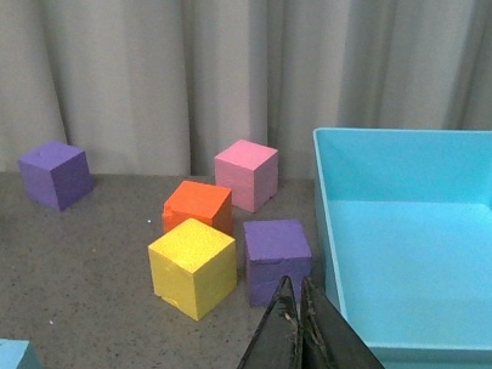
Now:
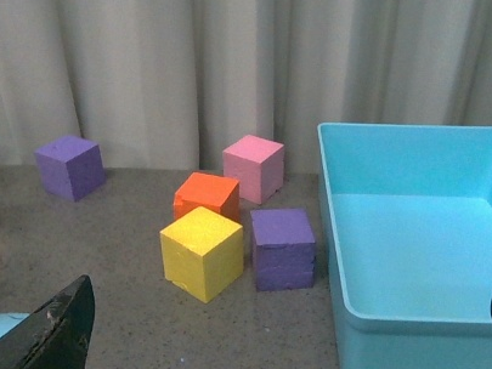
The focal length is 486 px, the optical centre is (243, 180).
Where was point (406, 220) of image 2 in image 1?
[405, 228]
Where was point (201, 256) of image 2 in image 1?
[191, 273]
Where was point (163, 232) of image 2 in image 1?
[152, 247]
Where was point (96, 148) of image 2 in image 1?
[82, 155]
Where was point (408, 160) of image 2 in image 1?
[407, 166]
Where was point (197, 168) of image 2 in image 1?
[188, 173]
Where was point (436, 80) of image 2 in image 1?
[435, 82]
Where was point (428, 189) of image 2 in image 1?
[427, 195]
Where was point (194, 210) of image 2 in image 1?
[185, 222]
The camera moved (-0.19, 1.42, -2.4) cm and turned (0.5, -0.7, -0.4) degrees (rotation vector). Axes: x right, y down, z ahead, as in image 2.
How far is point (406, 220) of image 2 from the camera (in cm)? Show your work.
In image 1: (405, 228)
Lens distortion: small
Without the rotation = (405, 228) rotated by (-0.5, 0.7, 0.4) degrees = (411, 234)
Shift in y = 234 - 220 = 14 px
Pixels from centre = 234 - 180 = 54 px
Depth = (focal length · move down - pixels from centre · move ahead) / shift = (486 · 1.42 - 54 · (-2.4)) / 14 = (690.12 - (-129.6)) / 14 = 819.72 / 14 = 58.6 cm
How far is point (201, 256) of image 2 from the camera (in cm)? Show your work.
In image 1: (191, 273)
Lens distortion: small
Without the rotation = (191, 273) rotated by (-0.5, 0.7, 0.4) degrees = (196, 277)
Shift in y = 277 - 256 = 21 px
Pixels from centre = 277 - 180 = 97 px
Depth = (focal length · move down - pixels from centre · move ahead) / shift = (486 · 1.42 - 97 · (-2.4)) / 21 = (690.12 - (-232.8)) / 21 = 922.92 / 21 = 43.9 cm
